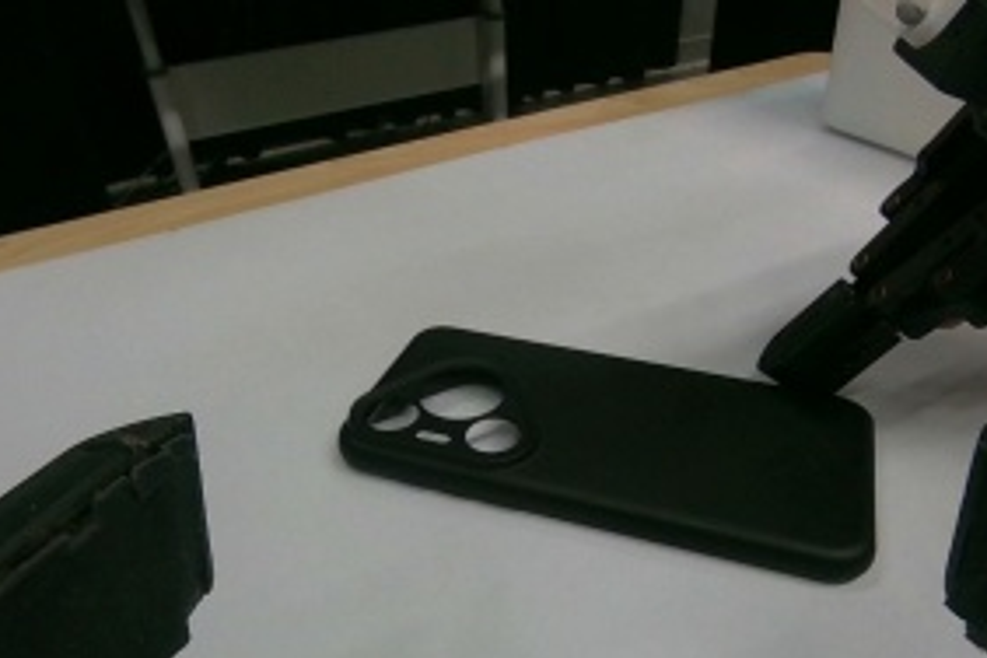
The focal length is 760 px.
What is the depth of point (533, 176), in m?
0.431
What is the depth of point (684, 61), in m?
2.658
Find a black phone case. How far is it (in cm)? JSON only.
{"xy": [715, 463], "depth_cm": 23.2}
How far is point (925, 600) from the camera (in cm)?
20.2
